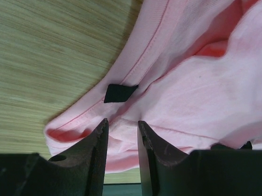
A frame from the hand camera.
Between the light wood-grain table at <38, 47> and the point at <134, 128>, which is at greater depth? the point at <134, 128>
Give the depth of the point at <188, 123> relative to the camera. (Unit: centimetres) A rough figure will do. 17 cm
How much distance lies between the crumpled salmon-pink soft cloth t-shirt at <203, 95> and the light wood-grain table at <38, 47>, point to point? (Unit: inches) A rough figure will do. 5 in
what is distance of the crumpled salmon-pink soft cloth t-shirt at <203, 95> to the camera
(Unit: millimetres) 141 mm
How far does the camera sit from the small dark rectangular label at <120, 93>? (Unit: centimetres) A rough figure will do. 12 cm
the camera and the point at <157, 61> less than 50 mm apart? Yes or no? no
